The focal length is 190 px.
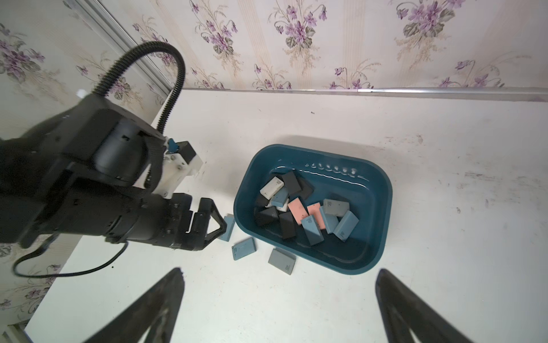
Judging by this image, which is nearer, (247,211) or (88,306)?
(247,211)

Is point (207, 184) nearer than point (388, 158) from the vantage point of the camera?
No

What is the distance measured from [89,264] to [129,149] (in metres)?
0.492

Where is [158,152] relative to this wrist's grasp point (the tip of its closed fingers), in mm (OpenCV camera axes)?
(-126, -69, 110)

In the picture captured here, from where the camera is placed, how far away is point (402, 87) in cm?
44.0

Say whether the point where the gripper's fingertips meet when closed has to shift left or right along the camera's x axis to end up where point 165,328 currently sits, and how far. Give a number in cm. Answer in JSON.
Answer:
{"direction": "left", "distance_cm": 4.8}

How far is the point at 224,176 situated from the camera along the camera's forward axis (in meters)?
0.464

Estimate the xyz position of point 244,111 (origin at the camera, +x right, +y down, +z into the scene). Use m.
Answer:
(-0.088, -0.152, 0.536)

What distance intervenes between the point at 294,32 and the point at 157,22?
377 mm

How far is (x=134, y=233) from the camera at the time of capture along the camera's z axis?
22.3cm

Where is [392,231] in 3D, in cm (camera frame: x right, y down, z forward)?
(19.2, 9.4, 31.5)

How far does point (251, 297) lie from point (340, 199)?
228mm

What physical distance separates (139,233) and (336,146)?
36.2cm

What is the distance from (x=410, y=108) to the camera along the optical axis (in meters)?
0.397

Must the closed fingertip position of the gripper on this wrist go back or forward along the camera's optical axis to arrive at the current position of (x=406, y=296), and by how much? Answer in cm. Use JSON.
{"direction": "back", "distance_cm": 2.1}

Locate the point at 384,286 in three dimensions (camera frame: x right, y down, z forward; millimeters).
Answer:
(49, 48, 86)

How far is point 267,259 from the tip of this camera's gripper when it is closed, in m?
0.280

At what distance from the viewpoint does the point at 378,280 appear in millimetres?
92

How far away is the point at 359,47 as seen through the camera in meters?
0.404

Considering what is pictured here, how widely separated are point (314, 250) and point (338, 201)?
0.309 feet

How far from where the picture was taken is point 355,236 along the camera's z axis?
1.063 ft

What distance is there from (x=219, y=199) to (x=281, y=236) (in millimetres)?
171

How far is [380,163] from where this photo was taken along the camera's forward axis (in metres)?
0.368

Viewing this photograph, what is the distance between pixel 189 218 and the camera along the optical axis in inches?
10.33

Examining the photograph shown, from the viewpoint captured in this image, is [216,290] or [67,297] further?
[67,297]

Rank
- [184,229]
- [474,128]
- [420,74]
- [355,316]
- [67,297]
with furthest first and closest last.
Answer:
[67,297], [420,74], [474,128], [355,316], [184,229]

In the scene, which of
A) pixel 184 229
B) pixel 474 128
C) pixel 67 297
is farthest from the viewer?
pixel 67 297
